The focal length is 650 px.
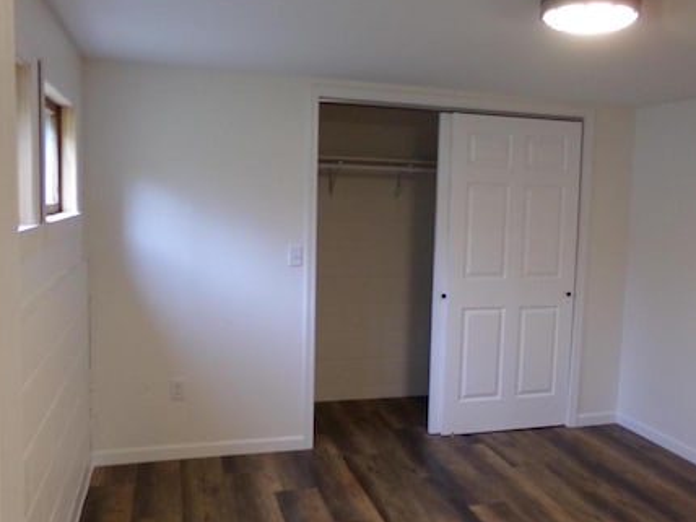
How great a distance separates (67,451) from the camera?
282cm

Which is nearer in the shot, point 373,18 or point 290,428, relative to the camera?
point 373,18

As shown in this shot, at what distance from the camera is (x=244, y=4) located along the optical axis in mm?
2289

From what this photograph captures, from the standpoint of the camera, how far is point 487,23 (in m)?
2.39

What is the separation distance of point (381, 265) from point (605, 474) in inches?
83.4

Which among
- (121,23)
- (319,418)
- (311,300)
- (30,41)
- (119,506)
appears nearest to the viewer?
(30,41)

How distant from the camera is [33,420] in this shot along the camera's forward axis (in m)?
2.10

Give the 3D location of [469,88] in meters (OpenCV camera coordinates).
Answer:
(0.71, -1.01, 3.79)

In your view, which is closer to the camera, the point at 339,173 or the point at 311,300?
the point at 311,300

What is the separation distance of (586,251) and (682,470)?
57.7 inches

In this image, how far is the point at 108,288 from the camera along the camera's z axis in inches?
142

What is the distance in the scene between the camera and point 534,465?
3695 millimetres

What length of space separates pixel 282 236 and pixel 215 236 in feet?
1.20

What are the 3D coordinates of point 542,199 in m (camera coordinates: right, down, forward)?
(1.27, -0.40, 4.17)

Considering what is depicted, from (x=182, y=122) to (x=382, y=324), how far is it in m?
2.13

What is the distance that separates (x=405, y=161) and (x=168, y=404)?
90.4 inches

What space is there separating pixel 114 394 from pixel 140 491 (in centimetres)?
57

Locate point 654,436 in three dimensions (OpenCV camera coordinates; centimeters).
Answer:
(198, 113, 405)

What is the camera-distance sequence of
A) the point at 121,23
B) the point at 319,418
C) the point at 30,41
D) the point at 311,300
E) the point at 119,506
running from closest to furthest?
the point at 30,41, the point at 121,23, the point at 119,506, the point at 311,300, the point at 319,418

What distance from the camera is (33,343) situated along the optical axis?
2.12 metres

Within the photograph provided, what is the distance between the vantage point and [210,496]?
10.9ft

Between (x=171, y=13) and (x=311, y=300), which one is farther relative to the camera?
(x=311, y=300)

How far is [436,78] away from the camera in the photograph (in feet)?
11.5
